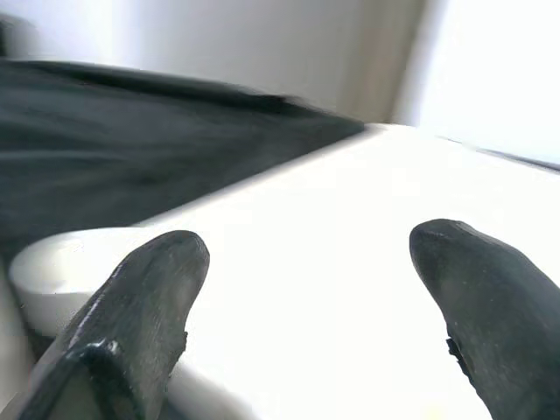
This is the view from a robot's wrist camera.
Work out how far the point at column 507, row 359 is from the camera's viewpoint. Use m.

Approximately 0.066 metres.

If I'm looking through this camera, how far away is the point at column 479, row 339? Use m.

Approximately 0.073 metres.

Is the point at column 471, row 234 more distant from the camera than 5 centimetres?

Yes.

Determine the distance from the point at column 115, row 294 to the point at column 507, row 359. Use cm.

Approximately 7.4 centimetres.

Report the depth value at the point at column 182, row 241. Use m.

Approximately 0.087 metres.

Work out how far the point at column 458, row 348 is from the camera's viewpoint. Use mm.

Approximately 88 millimetres.

